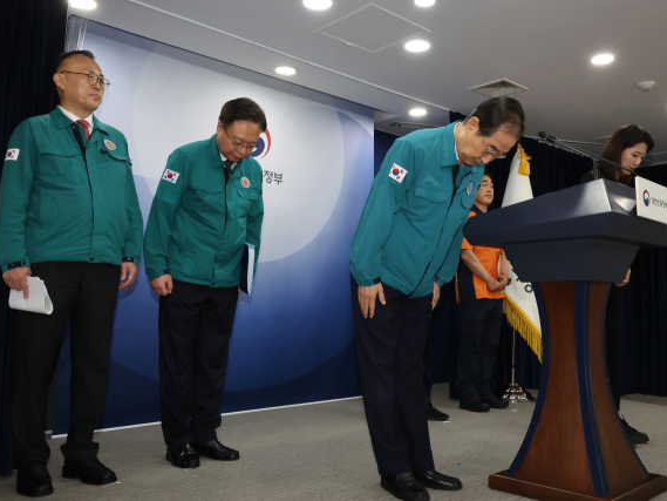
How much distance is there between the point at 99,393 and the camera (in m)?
2.05

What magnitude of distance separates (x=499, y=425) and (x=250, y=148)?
2.04 metres

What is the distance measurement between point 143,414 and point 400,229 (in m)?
2.20

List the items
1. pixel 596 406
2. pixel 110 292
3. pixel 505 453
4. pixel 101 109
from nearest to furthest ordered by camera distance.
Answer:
pixel 596 406 < pixel 110 292 < pixel 505 453 < pixel 101 109

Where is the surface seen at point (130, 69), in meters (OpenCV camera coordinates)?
(-1.18, -1.05, 3.30)

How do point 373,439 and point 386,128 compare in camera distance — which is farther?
point 386,128

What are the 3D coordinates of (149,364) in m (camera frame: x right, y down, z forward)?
(-1.07, 0.66, 3.31)

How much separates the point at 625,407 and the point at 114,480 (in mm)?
3511

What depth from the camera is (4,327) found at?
7.23 ft

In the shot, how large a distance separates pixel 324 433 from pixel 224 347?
0.90 m

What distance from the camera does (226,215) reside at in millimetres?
2322

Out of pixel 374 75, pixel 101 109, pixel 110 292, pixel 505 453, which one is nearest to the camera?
pixel 110 292

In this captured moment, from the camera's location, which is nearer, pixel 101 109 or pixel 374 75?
pixel 101 109

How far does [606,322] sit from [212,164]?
1.91 m

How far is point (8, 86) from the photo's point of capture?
7.65ft

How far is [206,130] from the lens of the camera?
359 cm

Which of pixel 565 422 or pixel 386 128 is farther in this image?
pixel 386 128

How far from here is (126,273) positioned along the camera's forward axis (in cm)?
218

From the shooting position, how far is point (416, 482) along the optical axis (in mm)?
1803

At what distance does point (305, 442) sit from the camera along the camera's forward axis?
2733mm

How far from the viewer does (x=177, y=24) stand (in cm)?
315

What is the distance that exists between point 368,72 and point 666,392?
14.3ft

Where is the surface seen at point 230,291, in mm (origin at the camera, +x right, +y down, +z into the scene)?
(-436, 174, 2394)
